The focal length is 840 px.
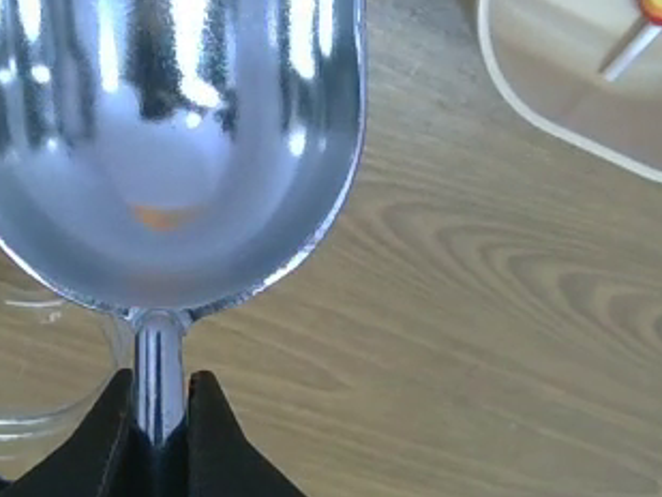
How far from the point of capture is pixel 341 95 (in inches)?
4.46

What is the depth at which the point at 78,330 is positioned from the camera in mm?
284

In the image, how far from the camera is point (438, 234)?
272 mm

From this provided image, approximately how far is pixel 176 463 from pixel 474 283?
0.198m

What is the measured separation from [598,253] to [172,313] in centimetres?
20.3

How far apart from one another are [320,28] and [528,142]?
0.507ft

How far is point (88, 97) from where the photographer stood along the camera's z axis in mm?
104

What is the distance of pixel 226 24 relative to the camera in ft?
0.349

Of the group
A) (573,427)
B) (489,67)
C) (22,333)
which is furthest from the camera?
(573,427)

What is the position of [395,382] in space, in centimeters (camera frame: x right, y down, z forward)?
(2.3, 4.9, 31.5)

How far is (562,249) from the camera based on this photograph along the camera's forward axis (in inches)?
11.08

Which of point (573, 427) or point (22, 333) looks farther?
point (573, 427)

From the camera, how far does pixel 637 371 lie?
0.322m

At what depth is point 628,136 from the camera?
0.218 meters

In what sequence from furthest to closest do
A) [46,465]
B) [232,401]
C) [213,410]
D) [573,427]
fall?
[573,427] > [232,401] > [213,410] > [46,465]

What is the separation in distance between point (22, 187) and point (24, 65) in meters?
0.016

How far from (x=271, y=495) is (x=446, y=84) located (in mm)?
170

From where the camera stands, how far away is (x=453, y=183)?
0.260 m

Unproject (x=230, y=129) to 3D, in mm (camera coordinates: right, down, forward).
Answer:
(-13, -15, 109)

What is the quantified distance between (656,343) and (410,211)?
0.111 m

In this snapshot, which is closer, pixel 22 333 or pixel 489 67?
pixel 489 67

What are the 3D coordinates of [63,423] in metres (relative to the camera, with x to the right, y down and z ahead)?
(-0.104, 0.068, 0.314)

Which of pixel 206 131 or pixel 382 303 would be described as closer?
pixel 206 131
